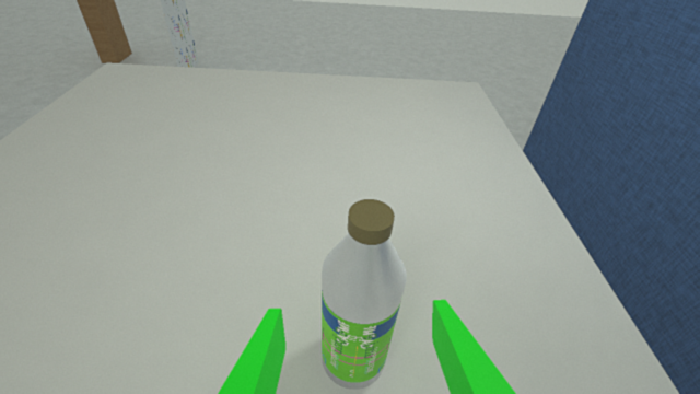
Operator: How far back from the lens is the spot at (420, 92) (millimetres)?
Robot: 838 millimetres
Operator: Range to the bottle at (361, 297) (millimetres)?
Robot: 244 millimetres
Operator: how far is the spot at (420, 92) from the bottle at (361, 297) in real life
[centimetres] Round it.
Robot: 69 centimetres
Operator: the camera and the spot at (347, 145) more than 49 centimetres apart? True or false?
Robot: True
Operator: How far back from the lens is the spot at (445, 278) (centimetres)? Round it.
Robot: 44 centimetres
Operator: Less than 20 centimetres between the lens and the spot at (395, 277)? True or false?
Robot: False
